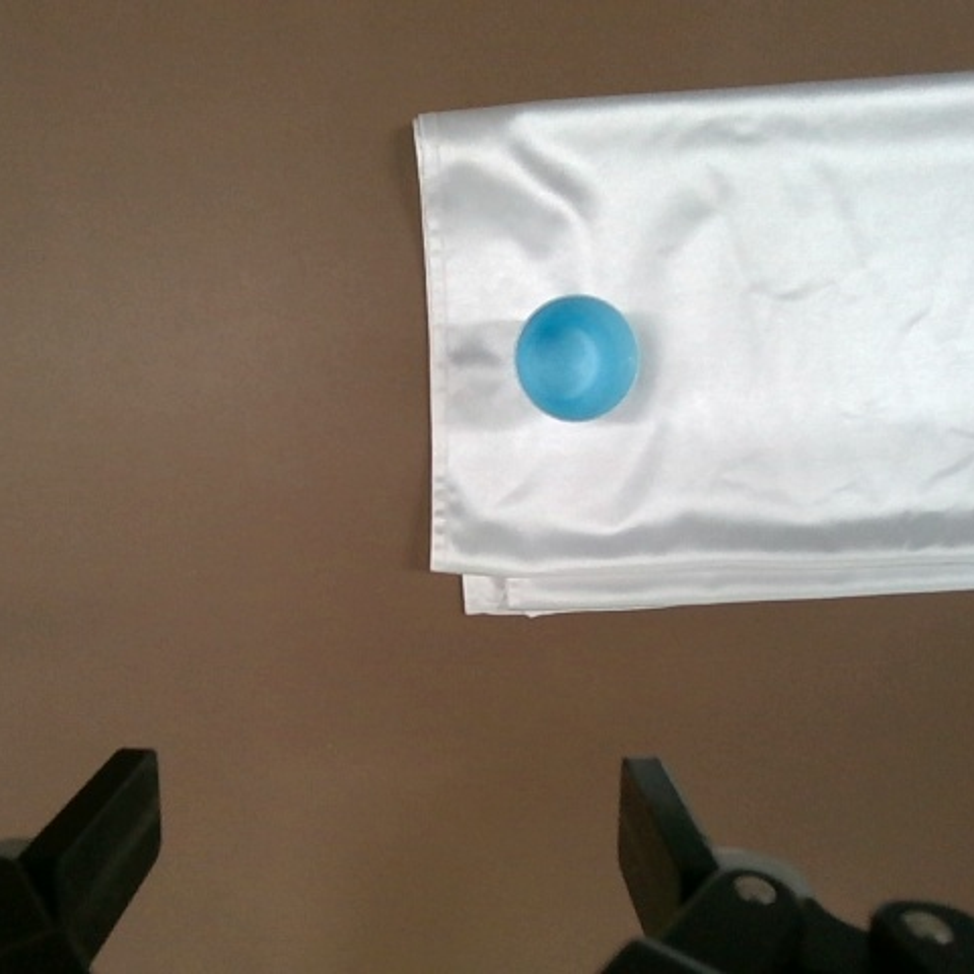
Could a parallel gripper set to 0.04 m close around the blue cup at [577, 350]? True or false?
false

Find the distance between the white cloth at [843, 264] and the blue cup at [577, 350]. (in m) Number only.
0.225

Give me the range from the camera to the blue cup at [577, 350]. (in m) Number only.
0.463

